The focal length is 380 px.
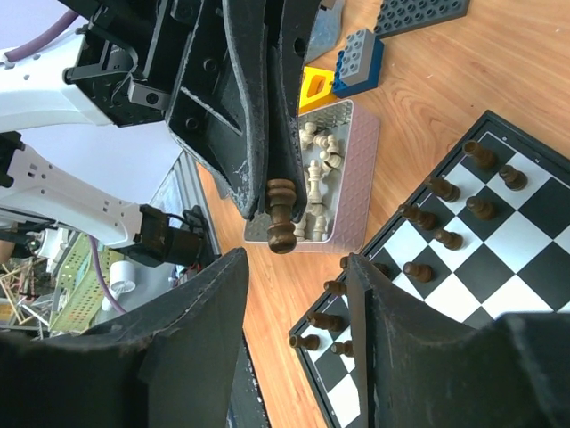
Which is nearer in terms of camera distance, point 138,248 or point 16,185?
point 16,185

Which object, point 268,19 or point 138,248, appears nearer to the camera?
point 268,19

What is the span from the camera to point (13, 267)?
4.124 meters

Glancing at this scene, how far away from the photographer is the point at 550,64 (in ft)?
1.040

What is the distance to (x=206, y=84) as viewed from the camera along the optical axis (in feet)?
0.614

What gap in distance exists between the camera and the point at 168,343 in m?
0.070

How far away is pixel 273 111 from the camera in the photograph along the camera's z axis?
16.2 cm

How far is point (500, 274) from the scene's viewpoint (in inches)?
11.18

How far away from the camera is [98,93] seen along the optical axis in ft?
0.960

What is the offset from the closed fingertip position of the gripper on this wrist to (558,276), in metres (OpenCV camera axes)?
(0.187, 0.027, 0.104)

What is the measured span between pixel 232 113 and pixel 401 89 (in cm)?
33.3

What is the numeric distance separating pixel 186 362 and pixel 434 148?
1.206 feet

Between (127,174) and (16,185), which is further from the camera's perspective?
(127,174)

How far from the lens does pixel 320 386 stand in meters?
0.391

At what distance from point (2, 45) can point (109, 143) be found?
242 millimetres

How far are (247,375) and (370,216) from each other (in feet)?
0.901

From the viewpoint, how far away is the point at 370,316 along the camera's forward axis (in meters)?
0.085

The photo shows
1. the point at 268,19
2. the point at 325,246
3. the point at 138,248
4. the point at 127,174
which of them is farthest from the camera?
the point at 127,174

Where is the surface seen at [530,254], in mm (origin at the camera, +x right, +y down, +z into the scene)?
(183, 30, 271)

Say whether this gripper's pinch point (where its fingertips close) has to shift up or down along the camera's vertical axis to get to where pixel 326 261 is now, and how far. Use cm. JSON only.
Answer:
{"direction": "down", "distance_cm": 4.1}

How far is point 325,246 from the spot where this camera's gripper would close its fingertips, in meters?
0.273

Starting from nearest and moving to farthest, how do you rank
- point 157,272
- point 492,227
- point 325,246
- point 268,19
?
point 268,19
point 492,227
point 325,246
point 157,272

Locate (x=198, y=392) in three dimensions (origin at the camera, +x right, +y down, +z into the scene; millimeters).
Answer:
(-19, 40, 87)

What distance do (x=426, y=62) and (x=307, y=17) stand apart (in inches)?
11.93

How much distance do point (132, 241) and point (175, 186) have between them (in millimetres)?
318

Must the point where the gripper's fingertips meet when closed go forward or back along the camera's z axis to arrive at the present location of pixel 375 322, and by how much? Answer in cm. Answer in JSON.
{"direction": "back", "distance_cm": 6.9}

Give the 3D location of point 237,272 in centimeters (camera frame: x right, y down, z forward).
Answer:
(-1.6, 2.0, 13.0)
